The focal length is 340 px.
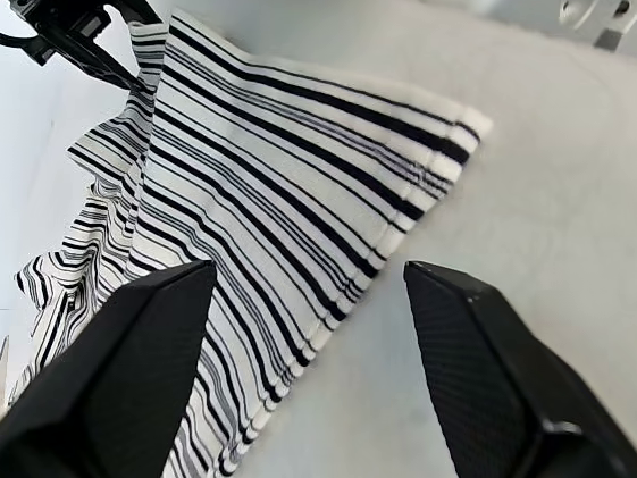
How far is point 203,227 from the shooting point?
18.8 cm

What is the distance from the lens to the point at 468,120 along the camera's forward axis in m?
0.10

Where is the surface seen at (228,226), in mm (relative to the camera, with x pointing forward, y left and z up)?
(169, 44, 6)

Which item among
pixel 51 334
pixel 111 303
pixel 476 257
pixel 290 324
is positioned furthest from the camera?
pixel 51 334

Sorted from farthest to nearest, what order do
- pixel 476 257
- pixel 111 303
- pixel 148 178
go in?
pixel 148 178, pixel 476 257, pixel 111 303

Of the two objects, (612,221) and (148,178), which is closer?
(612,221)

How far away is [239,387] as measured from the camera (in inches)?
5.81

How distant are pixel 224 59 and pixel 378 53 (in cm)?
9.7

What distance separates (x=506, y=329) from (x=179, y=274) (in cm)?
7.1

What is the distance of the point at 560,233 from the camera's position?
0.09m

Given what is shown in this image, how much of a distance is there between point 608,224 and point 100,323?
0.363ft

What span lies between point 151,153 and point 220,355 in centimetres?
13.3

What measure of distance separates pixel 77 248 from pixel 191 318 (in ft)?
0.95

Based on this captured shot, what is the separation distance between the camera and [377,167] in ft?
0.37

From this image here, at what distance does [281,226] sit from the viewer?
0.14 meters

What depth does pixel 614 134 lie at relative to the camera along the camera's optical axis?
83mm

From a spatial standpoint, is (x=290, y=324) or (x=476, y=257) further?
(x=290, y=324)

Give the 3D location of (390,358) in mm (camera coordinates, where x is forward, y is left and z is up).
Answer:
(104, -22, -37)

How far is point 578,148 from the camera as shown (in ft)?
0.28

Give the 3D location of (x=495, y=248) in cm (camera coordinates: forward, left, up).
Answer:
(9.2, -4.8, -0.3)

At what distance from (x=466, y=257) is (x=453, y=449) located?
4.8 centimetres

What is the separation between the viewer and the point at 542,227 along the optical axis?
0.287 ft

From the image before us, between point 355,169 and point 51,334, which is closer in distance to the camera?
point 355,169
